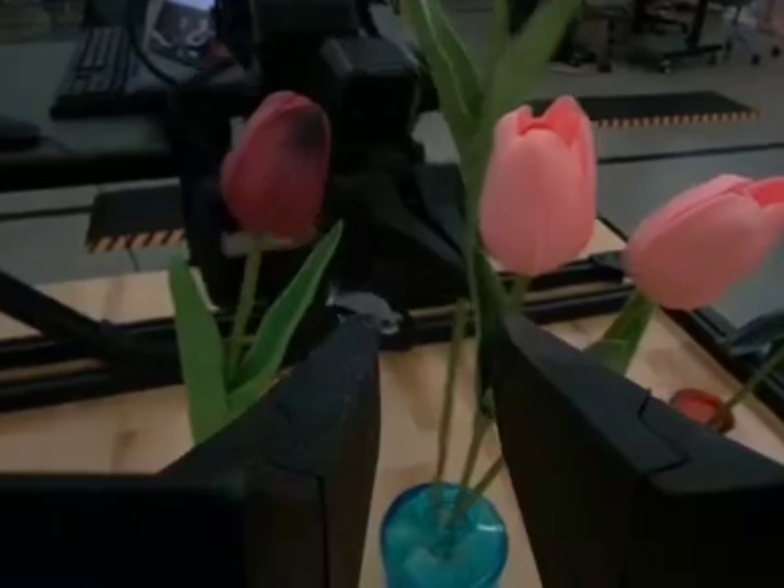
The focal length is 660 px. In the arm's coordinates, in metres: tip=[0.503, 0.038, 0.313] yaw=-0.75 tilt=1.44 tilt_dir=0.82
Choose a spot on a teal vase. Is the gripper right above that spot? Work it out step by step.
Teal vase: at (442, 548)
Where the gripper would land: below the image
Error right in the image: about 0.018 m
Error up in the image: about 0.132 m
Image right, in the arm's axes = (cos(yaw), sin(yaw)) = (cos(-0.75), sin(-0.75)) = (0.732, -0.682)
Image up, in the arm's axes = (-sin(yaw), cos(yaw)) = (0.682, 0.732)
Move = error right * image right + error up * image up = 0.018 * (0.732, -0.682) + 0.132 * (0.682, 0.732) = (0.103, 0.084) m
New position = tip + move = (0.503, 0.038) + (0.103, 0.084) = (0.606, 0.122) m
Distance to move = sqrt(0.103^2 + 0.084^2) = 0.133 m
Lined up (within 0.02 m)? 0.133 >= 0.02, so no
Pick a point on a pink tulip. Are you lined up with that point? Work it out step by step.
Pink tulip: at (541, 176)
Where the gripper would land: below the image
Error right in the image: about 0.034 m
Error up in the image: about 0.078 m
Image right, in the arm's axes = (cos(yaw), sin(yaw)) = (cos(-0.75), sin(-0.75)) = (0.732, -0.682)
Image up, in the arm's axes = (-sin(yaw), cos(yaw)) = (0.682, 0.732)
Move = error right * image right + error up * image up = 0.034 * (0.732, -0.682) + 0.078 * (0.682, 0.732) = (0.078, 0.034) m
New position = tip + move = (0.503, 0.038) + (0.078, 0.034) = (0.581, 0.072) m
Distance to move = sqrt(0.078^2 + 0.034^2) = 0.085 m
Lined up (within 0.02 m)? 0.085 >= 0.02, so no
